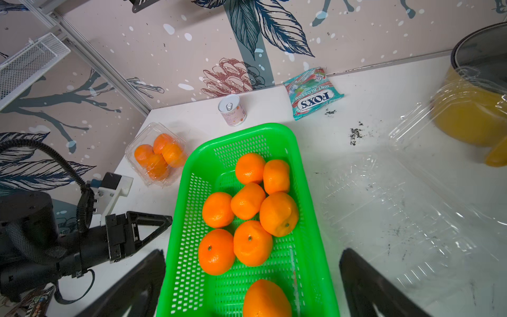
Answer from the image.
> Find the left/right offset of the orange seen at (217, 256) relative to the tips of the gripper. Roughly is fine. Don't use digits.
Sixty-one millimetres left.
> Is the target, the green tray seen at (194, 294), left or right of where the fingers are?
Left.
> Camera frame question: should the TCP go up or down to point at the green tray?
Down.
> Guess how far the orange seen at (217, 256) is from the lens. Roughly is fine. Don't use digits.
Three hundred five millimetres.
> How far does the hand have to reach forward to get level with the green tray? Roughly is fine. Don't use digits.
One hundred eleven millimetres.
